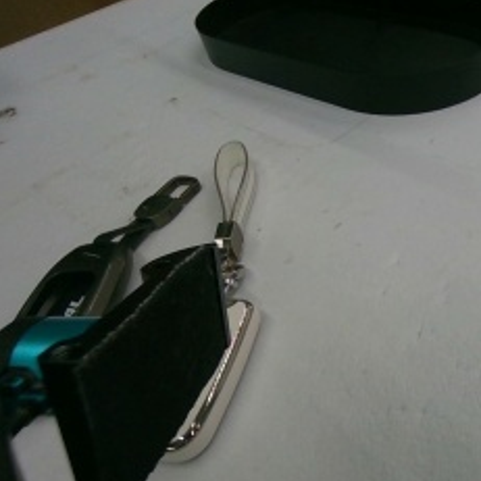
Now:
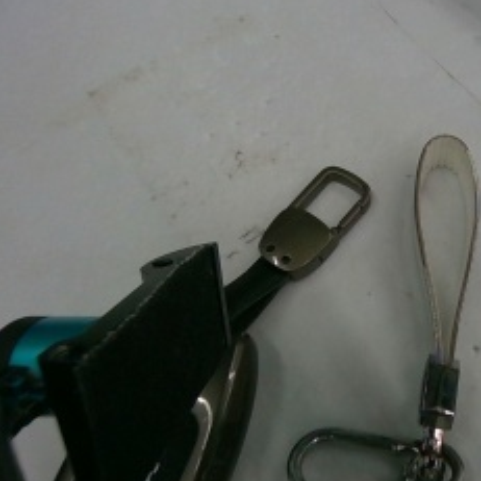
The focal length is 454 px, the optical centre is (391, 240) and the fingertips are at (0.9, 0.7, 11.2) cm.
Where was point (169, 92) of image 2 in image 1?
[83, 173]
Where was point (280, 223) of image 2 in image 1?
[147, 202]
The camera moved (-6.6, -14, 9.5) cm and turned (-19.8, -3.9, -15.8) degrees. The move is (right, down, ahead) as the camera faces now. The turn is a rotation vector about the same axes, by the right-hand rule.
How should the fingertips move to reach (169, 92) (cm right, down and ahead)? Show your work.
Same point in image 1: (83, 173)
Lens distortion: small
Corrected for the turn = (83, 173) rotated by (19.8, 3.9, 15.8) degrees = (139, -86)
Disparity in y = -86 − 92 = -178 px
Pixels from centre = -86 − 240 = -326 px
Depth = (focal length × move down − pixels from centre × move ahead) / disparity = (454 × (-14) − (-326) × 9.5) / (-178) = (-6356 − (-3097)) / (-178) = -3259 / (-178) = 18.3 cm
Right of the camera = (x − centre x) × depth / focal length = (169 − 391) × 18.3 / 454 = -8.9 cm
Down from the camera = (y − centre y) × depth / focal length = (92 − 240) × 18.3 / 454 = -6.0 cm
Offset = (right, down, depth) − fingertips = (-8.9, -6.0, 18.3) − (0.9, 0.7, 11.2) = (-9.8, -6.7, 7.1) cm
Between the fingers? no
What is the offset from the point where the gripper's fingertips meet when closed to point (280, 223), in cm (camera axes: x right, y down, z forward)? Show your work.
Same point in image 1: (147, 202)
Lens distortion: small
Corrected for the turn = (147, 202) rotated by (19.8, 3.9, 15.8) degrees = (203, -31)
Disparity in y = -31 − 223 = -254 px
Pixels from centre = -31 − 240 = -271 px
Depth = (focal length × move down − pixels from centre × move ahead) / disparity = (454 × (-14) − (-271) × 9.5) / (-254) = (-6356 − (-2574.5)) / (-254) = -3781.5 / (-254) = 14.9 cm
Right of the camera = (x − centre x) × depth / focal length = (280 − 391) × 14.9 / 454 = -3.6 cm
Down from the camera = (y − centre y) × depth / focal length = (223 − 240) × 14.9 / 454 = -0.6 cm
Offset = (right, down, depth) − fingertips = (-3.6, -0.6, 14.9) − (0.9, 0.7, 11.2) = (-4.5, -1.3, 3.7) cm
Between the fingers? no
